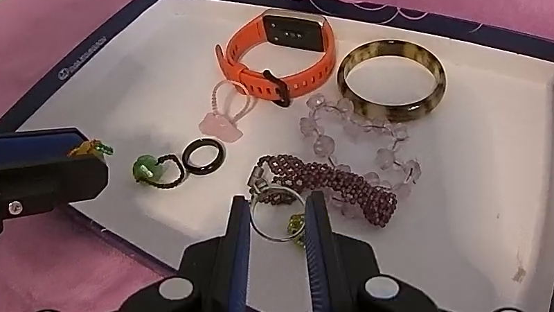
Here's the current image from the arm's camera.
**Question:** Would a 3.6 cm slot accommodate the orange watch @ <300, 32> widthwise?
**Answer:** No

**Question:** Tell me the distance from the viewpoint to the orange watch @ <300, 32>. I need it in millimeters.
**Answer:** The depth is 262 mm.

